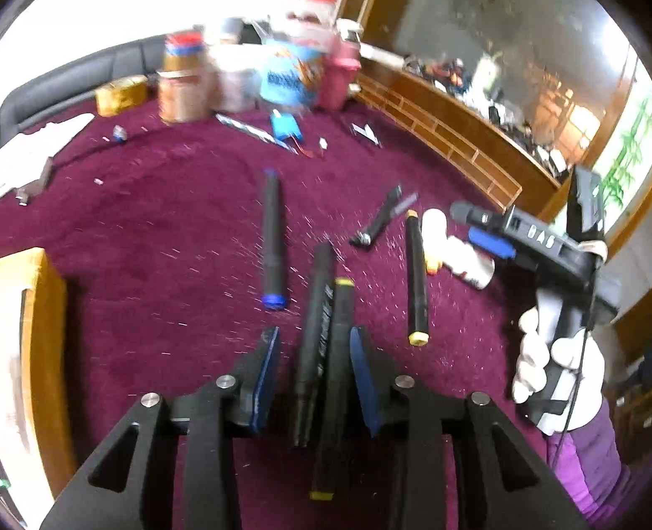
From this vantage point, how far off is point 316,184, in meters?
Approx. 0.273 meters.

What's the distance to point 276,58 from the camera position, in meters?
Approx. 0.287 meters.

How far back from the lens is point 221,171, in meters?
Approx. 0.245 meters.

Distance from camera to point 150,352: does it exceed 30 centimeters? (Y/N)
N.

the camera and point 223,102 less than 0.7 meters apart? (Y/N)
Y.

